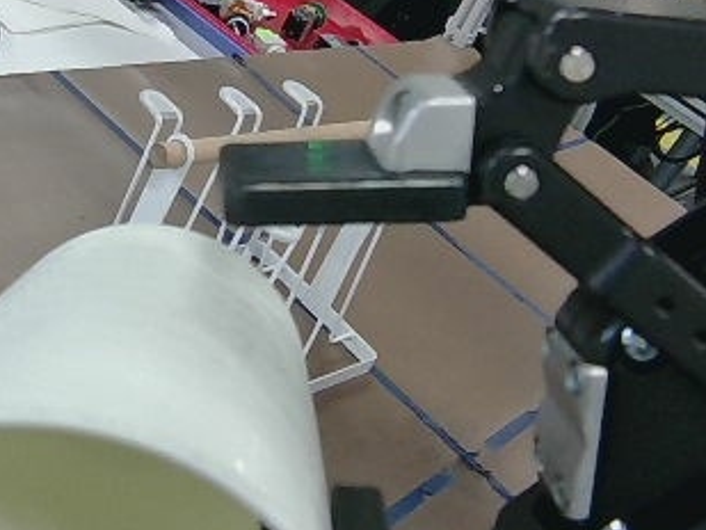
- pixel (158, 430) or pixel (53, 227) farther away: pixel (53, 227)
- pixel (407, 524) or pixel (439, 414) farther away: pixel (439, 414)
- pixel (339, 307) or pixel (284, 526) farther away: pixel (339, 307)
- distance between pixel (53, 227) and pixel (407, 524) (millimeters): 307
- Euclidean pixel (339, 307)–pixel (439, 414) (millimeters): 110
